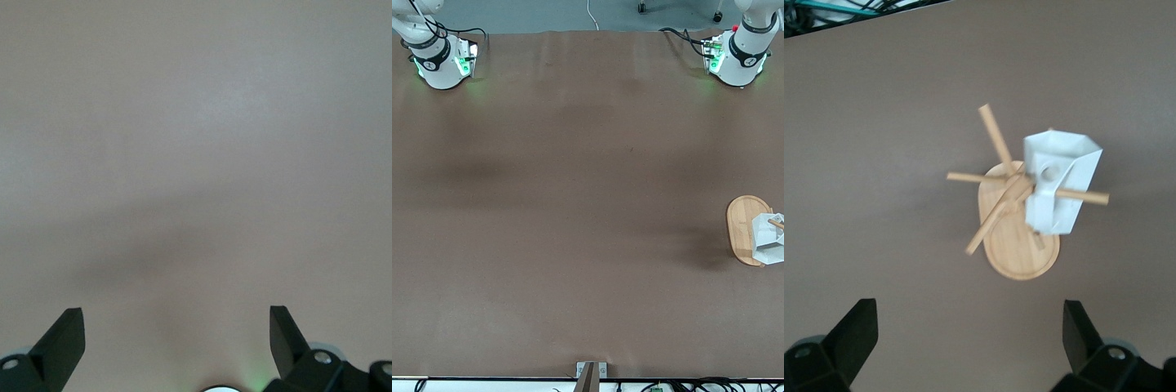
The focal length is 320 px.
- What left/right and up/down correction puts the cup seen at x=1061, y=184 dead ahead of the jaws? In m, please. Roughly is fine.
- right 0.08 metres / up 0.06 metres
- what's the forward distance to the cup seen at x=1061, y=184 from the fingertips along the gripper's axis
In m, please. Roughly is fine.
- 0.16 metres
